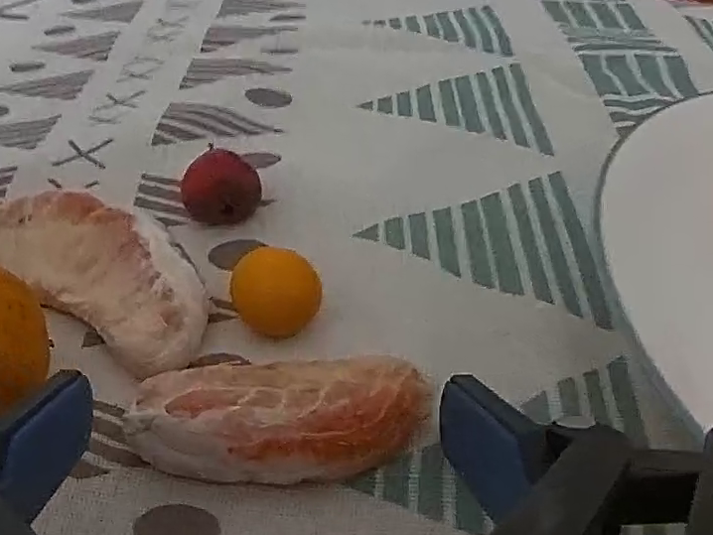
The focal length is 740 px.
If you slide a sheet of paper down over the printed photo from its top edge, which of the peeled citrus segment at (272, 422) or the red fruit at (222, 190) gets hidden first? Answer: the red fruit
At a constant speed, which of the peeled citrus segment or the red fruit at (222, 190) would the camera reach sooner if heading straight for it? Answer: the peeled citrus segment
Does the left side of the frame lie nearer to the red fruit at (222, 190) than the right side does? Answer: yes
